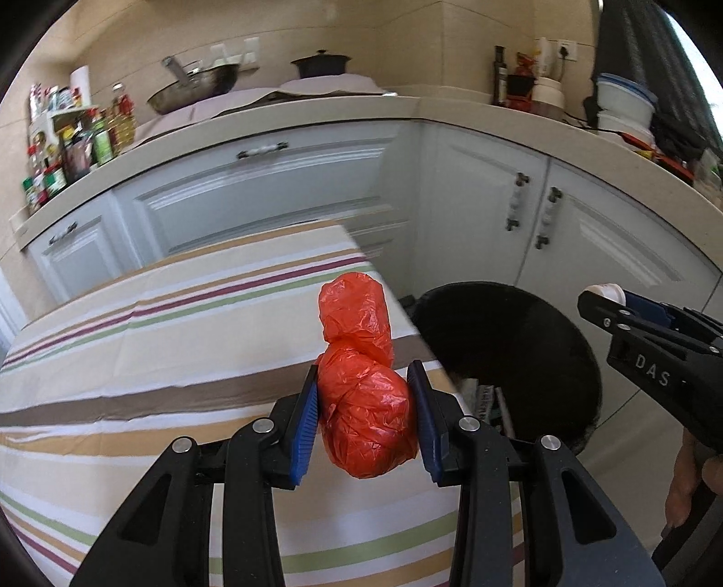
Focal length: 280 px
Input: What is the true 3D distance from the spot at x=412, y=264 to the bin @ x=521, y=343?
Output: That's roughly 59.3 cm.
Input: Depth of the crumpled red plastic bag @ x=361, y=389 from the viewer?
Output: 9.6 cm or so.
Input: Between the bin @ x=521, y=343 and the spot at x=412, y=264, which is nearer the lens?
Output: The bin @ x=521, y=343 is nearer the lens.
